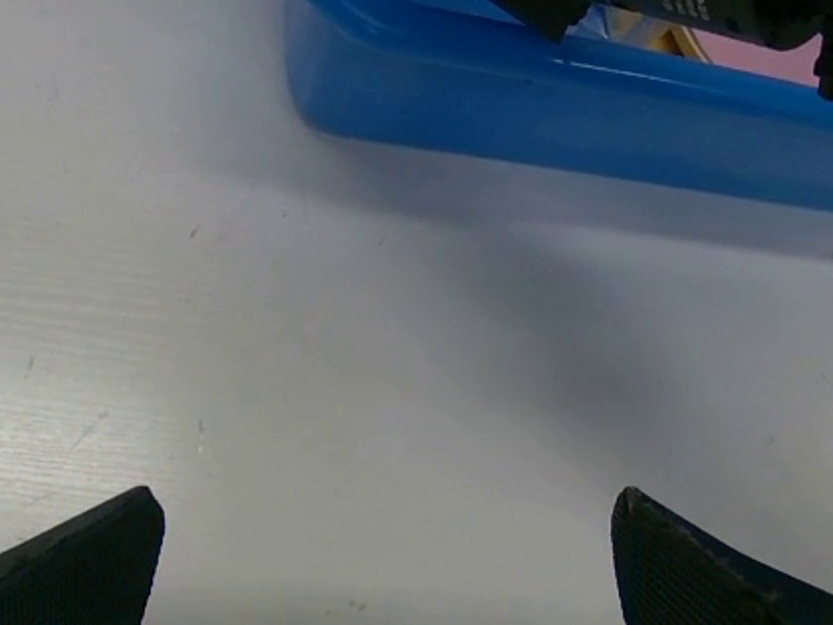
end effector tip to the blue plastic bin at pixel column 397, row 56 distance = 232 mm
